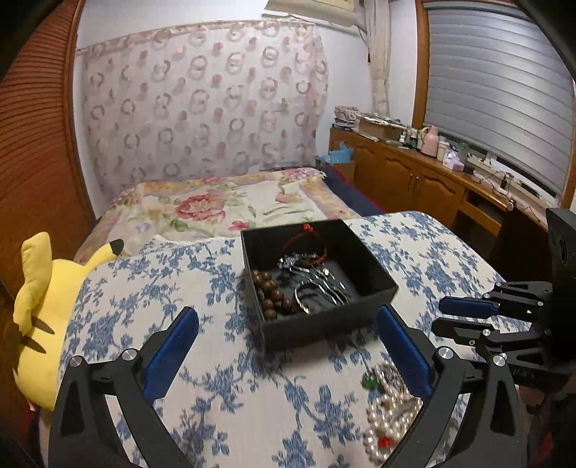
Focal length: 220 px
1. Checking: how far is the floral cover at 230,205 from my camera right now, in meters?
1.034 m
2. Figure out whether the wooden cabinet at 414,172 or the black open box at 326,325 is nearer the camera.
The black open box
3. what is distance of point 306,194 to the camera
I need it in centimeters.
115.9 cm
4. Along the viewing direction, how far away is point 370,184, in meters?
1.741 m
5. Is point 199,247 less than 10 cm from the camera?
No
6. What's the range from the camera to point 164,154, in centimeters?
162.1 cm
